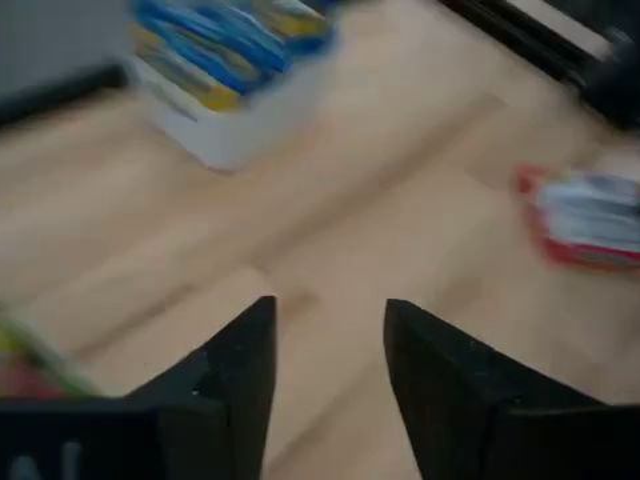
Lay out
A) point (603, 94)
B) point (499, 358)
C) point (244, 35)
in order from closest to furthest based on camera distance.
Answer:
1. point (499, 358)
2. point (244, 35)
3. point (603, 94)

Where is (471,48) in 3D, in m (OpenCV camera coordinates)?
(0.226, -0.287, 0.660)

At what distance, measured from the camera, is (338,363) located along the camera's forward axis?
0.353 meters

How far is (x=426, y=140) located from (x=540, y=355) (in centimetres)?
26.6

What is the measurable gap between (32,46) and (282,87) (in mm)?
291

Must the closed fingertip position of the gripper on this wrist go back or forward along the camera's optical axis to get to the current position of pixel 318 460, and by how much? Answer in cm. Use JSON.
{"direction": "forward", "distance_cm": 20.1}

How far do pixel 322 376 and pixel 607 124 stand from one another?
0.561 metres

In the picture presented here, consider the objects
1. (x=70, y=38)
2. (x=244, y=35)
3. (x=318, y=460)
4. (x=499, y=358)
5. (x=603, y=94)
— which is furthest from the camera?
(x=603, y=94)

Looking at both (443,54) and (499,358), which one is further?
(443,54)

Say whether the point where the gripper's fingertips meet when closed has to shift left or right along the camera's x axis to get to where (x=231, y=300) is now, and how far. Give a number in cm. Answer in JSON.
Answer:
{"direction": "left", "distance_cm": 7.9}

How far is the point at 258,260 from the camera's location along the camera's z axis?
0.385m

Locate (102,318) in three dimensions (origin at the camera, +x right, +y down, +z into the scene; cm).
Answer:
(-17.1, 6.1, 32.7)

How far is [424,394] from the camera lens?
0.266ft

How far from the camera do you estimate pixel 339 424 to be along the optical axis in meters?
0.328

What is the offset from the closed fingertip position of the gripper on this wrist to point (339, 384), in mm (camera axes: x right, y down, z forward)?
(11, 95, 234)

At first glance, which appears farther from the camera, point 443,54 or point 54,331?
point 443,54

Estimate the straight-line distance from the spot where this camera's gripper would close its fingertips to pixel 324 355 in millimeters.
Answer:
255

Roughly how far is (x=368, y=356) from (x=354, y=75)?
370 millimetres

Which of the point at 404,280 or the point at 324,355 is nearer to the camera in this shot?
the point at 324,355

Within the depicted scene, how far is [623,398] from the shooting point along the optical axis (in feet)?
1.298

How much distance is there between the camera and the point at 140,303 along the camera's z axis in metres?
0.340

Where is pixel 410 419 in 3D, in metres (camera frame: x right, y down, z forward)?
(0.018, 0.036, 0.086)

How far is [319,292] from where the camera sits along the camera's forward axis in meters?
0.383

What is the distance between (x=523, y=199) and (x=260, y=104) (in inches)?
12.54

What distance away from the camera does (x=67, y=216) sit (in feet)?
1.195

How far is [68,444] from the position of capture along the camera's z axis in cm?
3.3

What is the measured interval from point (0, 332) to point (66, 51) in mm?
321
